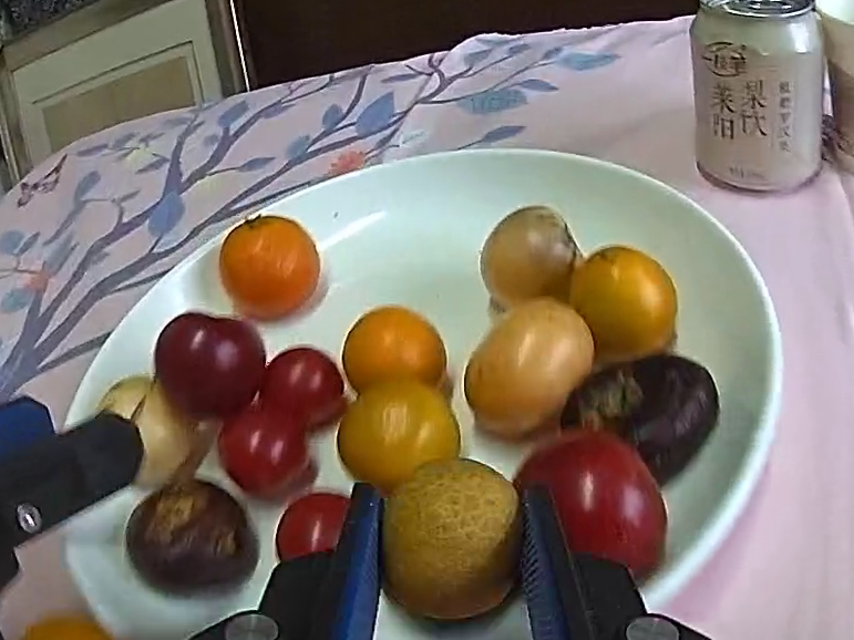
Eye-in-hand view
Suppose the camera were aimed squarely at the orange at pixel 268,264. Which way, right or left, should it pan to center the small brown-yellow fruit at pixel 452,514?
Right.

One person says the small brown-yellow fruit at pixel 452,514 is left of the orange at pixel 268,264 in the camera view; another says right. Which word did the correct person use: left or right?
Right.

